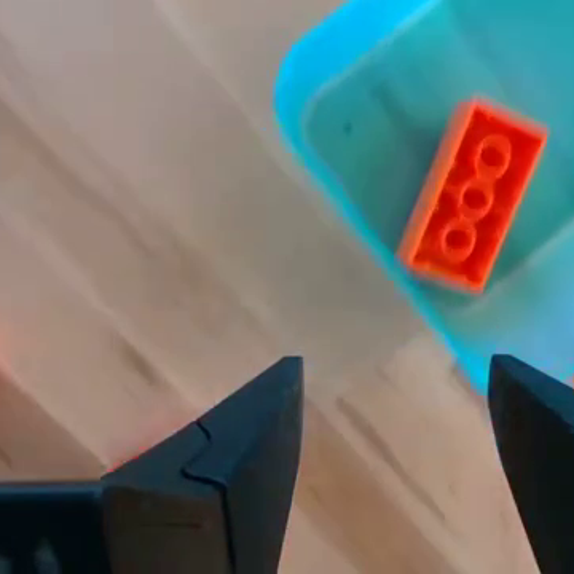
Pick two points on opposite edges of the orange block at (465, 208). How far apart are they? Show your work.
True size ≈ 6.5 cm
Edge pixels: (435, 280), (506, 112)
Size in pixels = √((506 - 435)² + (280 - 112)²) = 182 px
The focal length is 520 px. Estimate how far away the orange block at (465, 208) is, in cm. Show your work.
Depth = focal length × true size / size in pixels = 520 × 6.5 / 182 = 18.6 cm
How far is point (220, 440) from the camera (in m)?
0.068
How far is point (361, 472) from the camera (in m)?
0.233
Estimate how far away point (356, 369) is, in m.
0.223
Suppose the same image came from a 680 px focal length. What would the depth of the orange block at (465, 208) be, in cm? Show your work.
Depth = focal length × true size / size in pixels = 680 × 6.5 / 182 = 24.3 cm
